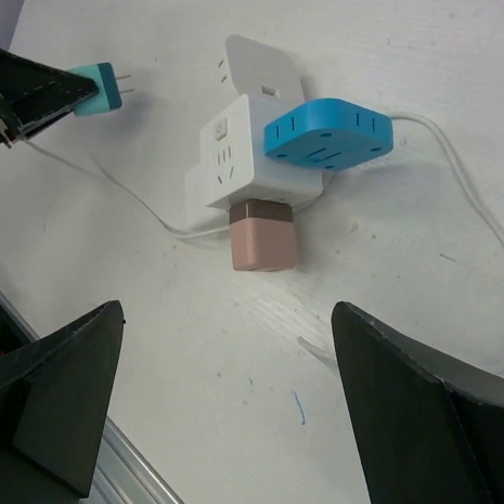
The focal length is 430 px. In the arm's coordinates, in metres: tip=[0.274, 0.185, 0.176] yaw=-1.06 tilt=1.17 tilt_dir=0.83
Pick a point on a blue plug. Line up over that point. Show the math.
Blue plug: pixel (326, 133)
Going straight down, the gripper lands at: (379, 324)
Gap right in the picture ≈ 0.009 m (measured in the arm's xy plane; from this camera angle, the point appears left of the landing spot)
Gap up in the picture ≈ 0.095 m
Picture right, in the arm's axes = (cos(yaw), sin(yaw)) = (cos(-1.06), sin(-1.06)) = (0.489, -0.872)
Picture up, in the arm's axes = (-sin(yaw), cos(yaw)) = (0.872, 0.489)
Move = gap right · picture right + gap up · picture up = 0.009 · (0.489, -0.872) + 0.095 · (0.872, 0.489) = (0.087, 0.039) m
Target = tip + move = (0.274, 0.185) + (0.087, 0.039) = (0.361, 0.224) m
Distance to move = √(0.087² + 0.039²) = 0.095 m
Lined up to begin with (within 0.02 m)? 0.095 ≥ 0.02, so no
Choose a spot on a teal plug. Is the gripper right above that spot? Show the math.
Teal plug: pixel (107, 101)
Going straight down, the gripper lands at: (379, 324)
Gap right in the picture ≈ -0.214 m
Gap up in the picture ≈ 0.207 m
Picture right, in the arm's axes = (cos(yaw), sin(yaw)) = (cos(-1.06), sin(-1.06)) = (0.489, -0.872)
Picture up, in the arm's axes = (-sin(yaw), cos(yaw)) = (0.872, 0.489)
Move = gap right · picture right + gap up · picture up = -0.214 · (0.489, -0.872) + 0.207 · (0.872, 0.489) = (0.076, 0.288) m
Target = tip + move = (0.274, 0.185) + (0.076, 0.288) = (0.350, 0.473) m
Distance to move = √(0.076² + 0.288²) = 0.298 m
Lined up (within 0.02 m)? 0.298 ≥ 0.02, so no
